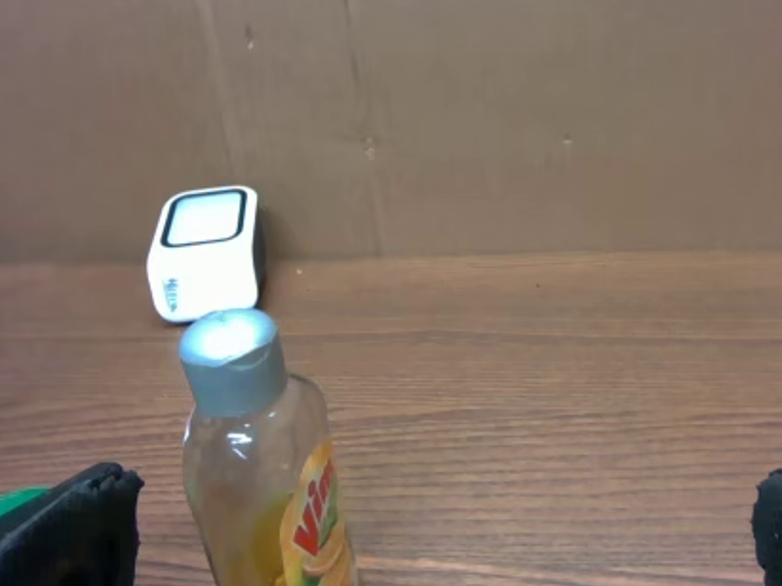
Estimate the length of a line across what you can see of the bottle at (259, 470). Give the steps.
True span ≈ 4.9 cm
Edges: (185, 488), (331, 454)
Span in the image = √((331 − 185)² + (488 − 454)²) = 150 px
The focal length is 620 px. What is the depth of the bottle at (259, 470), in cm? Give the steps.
Depth = focal length × true span / span in the image = 620 × 4.9 / 150 = 20.3 cm
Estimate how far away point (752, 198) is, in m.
0.589
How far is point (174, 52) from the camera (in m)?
0.596
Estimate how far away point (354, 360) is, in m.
0.478
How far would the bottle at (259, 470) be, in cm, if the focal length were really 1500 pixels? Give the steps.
Depth = focal length × true span / span in the image = 1500 × 4.9 / 150 = 49.0 cm
